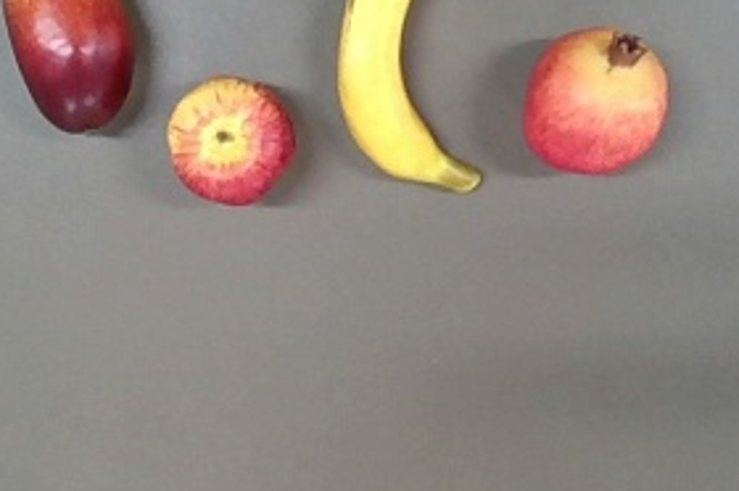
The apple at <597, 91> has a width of 7 centimetres.
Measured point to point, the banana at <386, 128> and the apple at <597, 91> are 12 centimetres apart.
